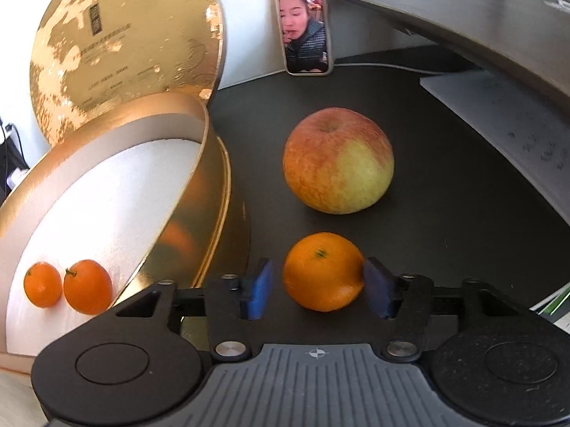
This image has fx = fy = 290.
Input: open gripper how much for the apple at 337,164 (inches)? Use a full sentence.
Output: In reality, the apple at 337,164 is 3.2 inches wide.
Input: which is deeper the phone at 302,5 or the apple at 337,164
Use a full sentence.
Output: Of the phone at 302,5 and the apple at 337,164, the camera is farther from the phone.
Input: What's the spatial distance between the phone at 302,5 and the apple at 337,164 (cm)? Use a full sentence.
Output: The actual distance between the phone at 302,5 and the apple at 337,164 is close to 32.4 centimetres.
